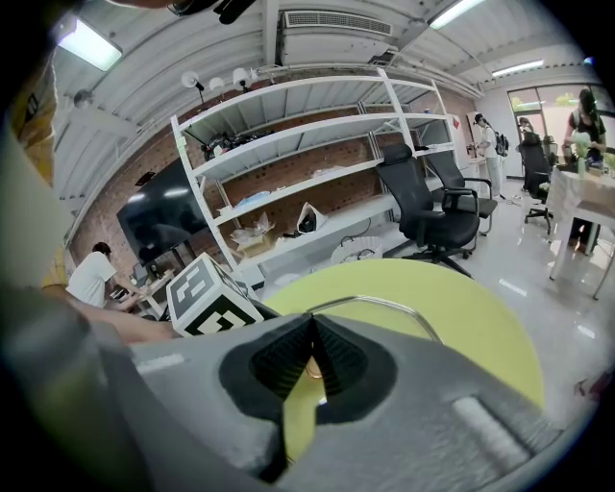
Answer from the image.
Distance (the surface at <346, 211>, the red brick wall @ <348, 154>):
0.865 meters
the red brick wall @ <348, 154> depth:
1.755 meters
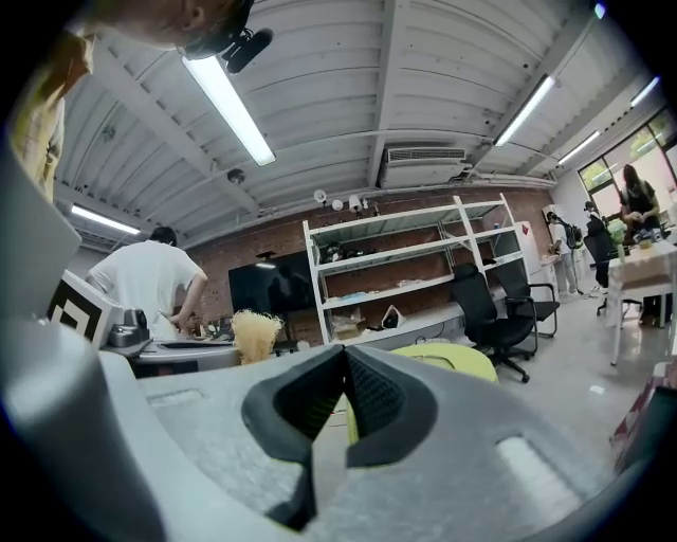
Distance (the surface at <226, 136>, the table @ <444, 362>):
2.709 meters
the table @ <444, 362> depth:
0.583 meters
